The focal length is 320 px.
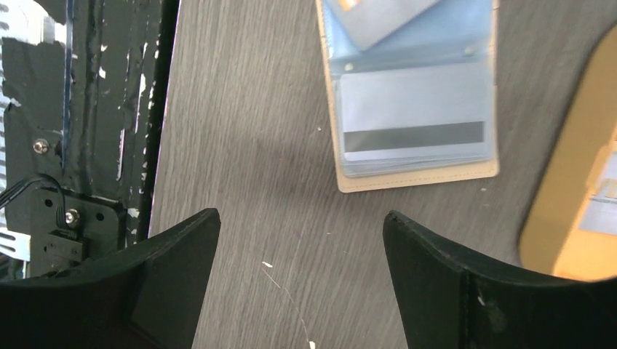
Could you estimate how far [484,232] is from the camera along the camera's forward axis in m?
0.221

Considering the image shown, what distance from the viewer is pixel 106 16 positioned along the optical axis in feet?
0.661

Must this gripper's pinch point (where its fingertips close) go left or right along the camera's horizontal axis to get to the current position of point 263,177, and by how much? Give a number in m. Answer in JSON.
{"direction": "left", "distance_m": 0.026}

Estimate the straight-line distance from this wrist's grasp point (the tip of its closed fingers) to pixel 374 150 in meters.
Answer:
0.076

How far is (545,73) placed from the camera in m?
0.191

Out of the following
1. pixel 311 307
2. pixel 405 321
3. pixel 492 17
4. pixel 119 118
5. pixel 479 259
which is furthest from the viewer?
pixel 311 307

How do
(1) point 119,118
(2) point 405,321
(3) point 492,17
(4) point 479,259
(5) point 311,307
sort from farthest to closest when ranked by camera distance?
1. (5) point 311,307
2. (1) point 119,118
3. (3) point 492,17
4. (2) point 405,321
5. (4) point 479,259

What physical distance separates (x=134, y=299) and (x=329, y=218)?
16.1 centimetres

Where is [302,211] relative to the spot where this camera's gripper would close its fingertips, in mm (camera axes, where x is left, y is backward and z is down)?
(-1, -78, 6)

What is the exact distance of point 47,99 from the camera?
21.7cm

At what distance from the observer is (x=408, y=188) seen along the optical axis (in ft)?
0.712

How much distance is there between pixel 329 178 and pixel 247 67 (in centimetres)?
9.1

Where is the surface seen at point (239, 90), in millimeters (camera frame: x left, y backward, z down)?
(44, -209, -58)

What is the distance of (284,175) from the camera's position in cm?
22.2

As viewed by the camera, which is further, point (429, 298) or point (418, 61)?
point (418, 61)

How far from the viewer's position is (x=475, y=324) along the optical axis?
0.229ft

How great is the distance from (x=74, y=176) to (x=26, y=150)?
0.124ft

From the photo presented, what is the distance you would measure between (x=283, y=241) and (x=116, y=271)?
0.164m

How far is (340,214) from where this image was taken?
22.6 centimetres

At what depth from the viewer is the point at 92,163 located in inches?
9.00

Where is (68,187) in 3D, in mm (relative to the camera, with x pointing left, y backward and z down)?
(177, -233, 7)

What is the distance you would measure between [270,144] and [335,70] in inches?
2.54

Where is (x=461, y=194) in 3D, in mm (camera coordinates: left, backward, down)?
(-108, -215, 11)

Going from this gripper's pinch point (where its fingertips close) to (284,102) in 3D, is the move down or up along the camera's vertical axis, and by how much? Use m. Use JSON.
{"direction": "up", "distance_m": 0.068}

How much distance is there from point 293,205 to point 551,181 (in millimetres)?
165

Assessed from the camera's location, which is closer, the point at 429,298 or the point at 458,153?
the point at 429,298

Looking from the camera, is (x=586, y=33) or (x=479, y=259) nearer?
(x=479, y=259)
